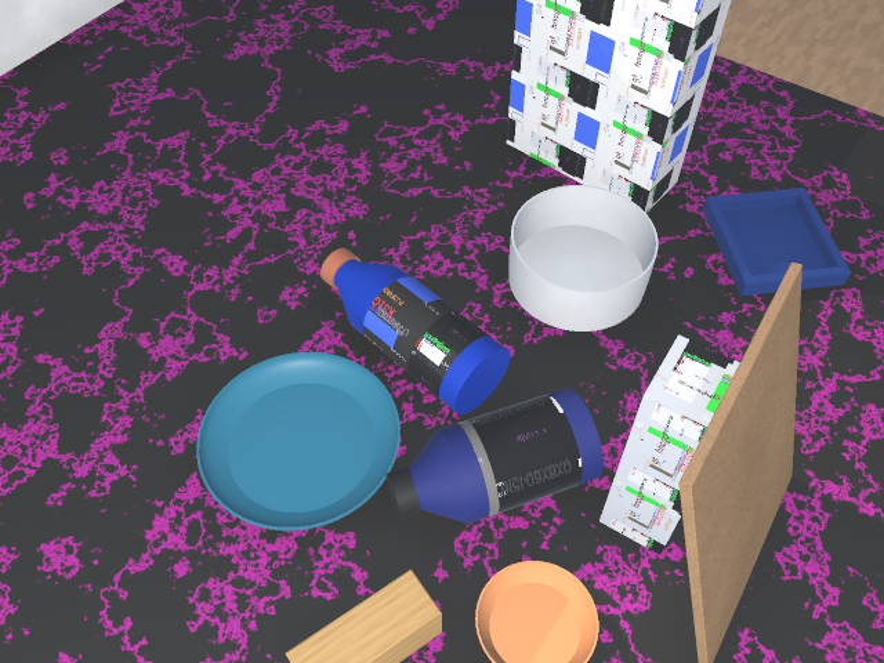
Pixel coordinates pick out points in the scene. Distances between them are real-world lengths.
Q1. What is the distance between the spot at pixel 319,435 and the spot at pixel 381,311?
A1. Roughly 97mm.

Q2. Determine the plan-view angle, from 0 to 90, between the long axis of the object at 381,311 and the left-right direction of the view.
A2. Roughly 44 degrees.

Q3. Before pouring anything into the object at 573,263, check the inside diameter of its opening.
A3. Roughly 107mm.

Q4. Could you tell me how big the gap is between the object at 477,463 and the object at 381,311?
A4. Roughly 18mm.

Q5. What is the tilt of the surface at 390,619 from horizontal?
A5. Roughly 0 degrees.

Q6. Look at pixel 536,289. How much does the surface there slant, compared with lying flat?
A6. Roughly 90 degrees.

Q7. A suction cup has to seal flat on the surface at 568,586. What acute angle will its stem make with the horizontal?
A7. Roughly 31 degrees.

